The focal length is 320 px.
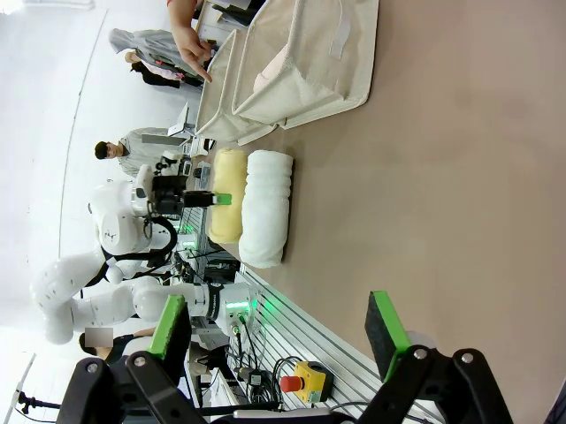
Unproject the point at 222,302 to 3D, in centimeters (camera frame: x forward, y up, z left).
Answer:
(103.4, -27.7, 20.7)

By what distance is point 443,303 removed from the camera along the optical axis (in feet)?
0.92

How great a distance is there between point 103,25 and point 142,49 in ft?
11.90

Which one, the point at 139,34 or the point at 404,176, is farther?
the point at 139,34

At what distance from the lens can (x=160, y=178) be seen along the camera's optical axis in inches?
27.05

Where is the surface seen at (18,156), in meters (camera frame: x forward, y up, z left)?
(3.770, 0.995, 4.227)

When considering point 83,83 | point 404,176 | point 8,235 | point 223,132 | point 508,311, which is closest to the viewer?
point 508,311

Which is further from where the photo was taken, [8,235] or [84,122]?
[84,122]

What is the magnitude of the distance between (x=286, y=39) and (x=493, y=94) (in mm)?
493

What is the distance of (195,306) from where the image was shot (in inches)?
39.86

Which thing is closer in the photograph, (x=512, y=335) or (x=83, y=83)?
(x=512, y=335)

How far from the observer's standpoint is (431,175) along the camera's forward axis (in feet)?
1.02

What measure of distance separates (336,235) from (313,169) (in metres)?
0.13

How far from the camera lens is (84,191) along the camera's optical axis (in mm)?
4369

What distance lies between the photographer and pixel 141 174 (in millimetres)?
669

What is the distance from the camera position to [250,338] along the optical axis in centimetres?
102.0

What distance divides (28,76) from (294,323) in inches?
232.16

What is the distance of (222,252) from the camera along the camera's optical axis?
7.063 feet

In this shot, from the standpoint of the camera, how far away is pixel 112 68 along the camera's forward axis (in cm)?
459.5

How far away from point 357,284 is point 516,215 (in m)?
0.22

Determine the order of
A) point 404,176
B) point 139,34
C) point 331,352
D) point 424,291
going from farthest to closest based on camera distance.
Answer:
point 139,34, point 331,352, point 404,176, point 424,291

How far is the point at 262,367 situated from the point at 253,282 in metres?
0.29

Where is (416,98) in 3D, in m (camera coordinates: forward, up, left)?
(0.335, 0.141, -0.154)
